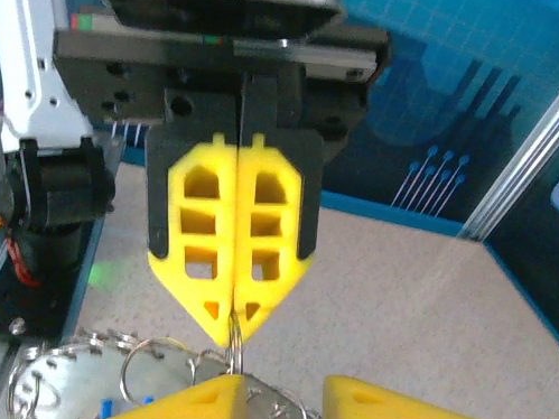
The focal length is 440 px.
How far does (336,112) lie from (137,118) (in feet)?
0.229

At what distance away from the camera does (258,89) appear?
5.05 inches

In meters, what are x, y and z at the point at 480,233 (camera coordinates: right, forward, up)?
(0.431, 0.939, -0.052)

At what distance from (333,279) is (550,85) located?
1.784ft

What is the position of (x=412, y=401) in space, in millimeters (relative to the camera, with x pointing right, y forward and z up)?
(23, 75, -34)

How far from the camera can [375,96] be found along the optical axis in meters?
0.755

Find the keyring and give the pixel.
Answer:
[236,352]

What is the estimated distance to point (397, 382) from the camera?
19.63 inches

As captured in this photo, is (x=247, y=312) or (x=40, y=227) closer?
(x=247, y=312)

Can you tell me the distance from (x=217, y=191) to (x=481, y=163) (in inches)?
33.39

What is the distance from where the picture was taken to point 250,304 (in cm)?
13.7

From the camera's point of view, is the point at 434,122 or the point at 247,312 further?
the point at 434,122

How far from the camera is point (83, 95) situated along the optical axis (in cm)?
13.5

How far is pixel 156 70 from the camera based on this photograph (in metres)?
0.124

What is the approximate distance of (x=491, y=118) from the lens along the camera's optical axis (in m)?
0.809

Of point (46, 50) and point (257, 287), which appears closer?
point (257, 287)

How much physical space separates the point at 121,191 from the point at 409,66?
497 millimetres

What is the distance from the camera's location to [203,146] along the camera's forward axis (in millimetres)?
126
